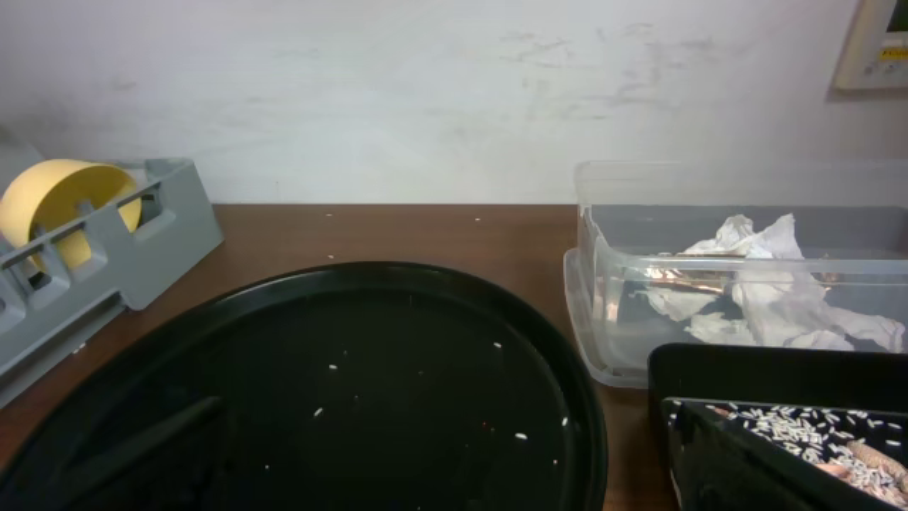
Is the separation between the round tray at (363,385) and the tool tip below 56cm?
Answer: Yes
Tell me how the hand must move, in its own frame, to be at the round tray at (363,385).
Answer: Left 6.4cm, down 15.7cm and forward 19.5cm
